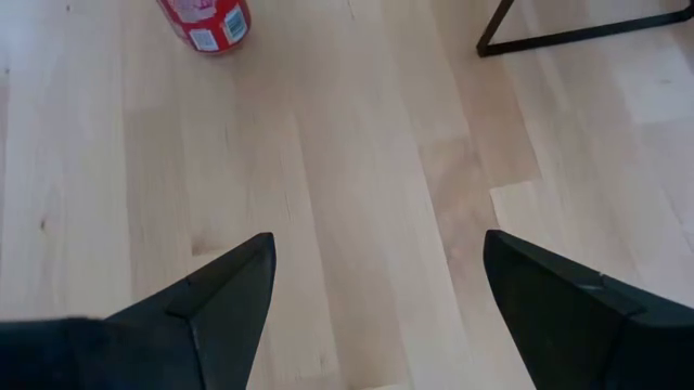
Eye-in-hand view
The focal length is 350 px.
How much extra distance from the camera does the surface at 633,271 have compared with the surface at 200,335?
[a] 103mm
[b] 204mm
[c] 407mm
b
What depth does the camera see the surface at 326,274 at?
[a] 170mm
[b] 262mm
[c] 404mm
[d] 623mm
b
What's the camera's distance to the surface at 591,224?
[a] 134mm
[b] 275mm
b
Any idea how far the surface at 111,274 is from the surface at 589,218?
[a] 254mm
[b] 369mm
[c] 175mm
b
What's the camera depth reading for the surface at 111,274?
[a] 481mm
[b] 259mm
b
Would you say the surface at 461,354 lies more than 570mm from where the camera is?
[a] Yes
[b] No
b
